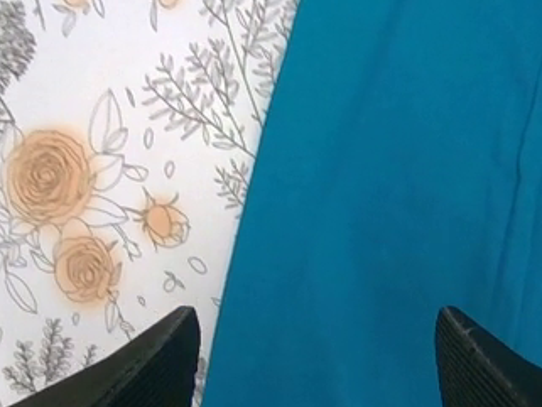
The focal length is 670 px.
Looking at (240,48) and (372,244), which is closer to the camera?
(372,244)

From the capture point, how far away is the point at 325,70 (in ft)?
0.81

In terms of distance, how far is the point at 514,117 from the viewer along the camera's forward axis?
227 millimetres

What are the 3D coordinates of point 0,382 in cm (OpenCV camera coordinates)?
(-11.2, 7.5, 28.1)

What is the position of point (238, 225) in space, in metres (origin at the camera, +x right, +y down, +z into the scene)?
(-0.012, 0.009, 0.257)

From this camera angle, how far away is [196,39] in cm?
26.8

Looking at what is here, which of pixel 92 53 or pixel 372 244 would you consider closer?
pixel 372 244

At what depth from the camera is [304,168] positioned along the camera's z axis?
0.25 m

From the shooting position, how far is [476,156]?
0.753ft

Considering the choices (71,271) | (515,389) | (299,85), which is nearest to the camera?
(515,389)

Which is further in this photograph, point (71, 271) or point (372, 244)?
point (71, 271)

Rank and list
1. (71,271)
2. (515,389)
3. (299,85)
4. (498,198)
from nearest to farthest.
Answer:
(515,389)
(498,198)
(299,85)
(71,271)

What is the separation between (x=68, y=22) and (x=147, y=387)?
0.22m

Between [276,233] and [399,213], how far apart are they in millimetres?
47

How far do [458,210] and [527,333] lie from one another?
50 millimetres

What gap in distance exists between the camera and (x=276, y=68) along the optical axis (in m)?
0.26

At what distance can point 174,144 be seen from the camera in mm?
267

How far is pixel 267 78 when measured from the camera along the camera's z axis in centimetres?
25.9

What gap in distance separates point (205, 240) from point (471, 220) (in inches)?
4.00

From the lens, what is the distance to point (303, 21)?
0.25 meters

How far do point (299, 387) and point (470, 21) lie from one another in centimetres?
14.6

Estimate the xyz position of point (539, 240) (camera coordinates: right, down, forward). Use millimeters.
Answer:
(94, 13, 225)

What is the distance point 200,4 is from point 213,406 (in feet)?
0.51
